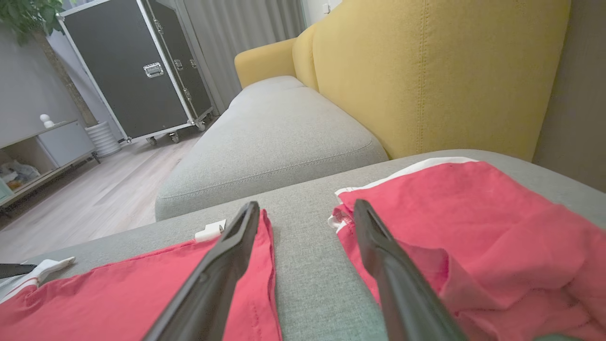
Input: whats closer to the camera pixel x=103, y=33 or pixel x=548, y=328
Output: pixel x=548, y=328
Input: Pixel x=472, y=87 vs pixel x=95, y=135: is the first one nearer the camera? (yes/no)
Output: yes
Input: Depth ordering question: pixel x=126, y=17 in front of pixel x=463, y=193 relative to the camera? (yes/no)
Output: no
Input: What's the z-distance of pixel x=294, y=107 from the camera?
Output: about 33.5 in
Input: How far does pixel x=472, y=87 sit from pixel x=103, y=33?
Output: about 108.6 in
Input: How long would a straight line from pixel x=294, y=107 to pixel x=463, y=193 be?
Output: about 29.2 in
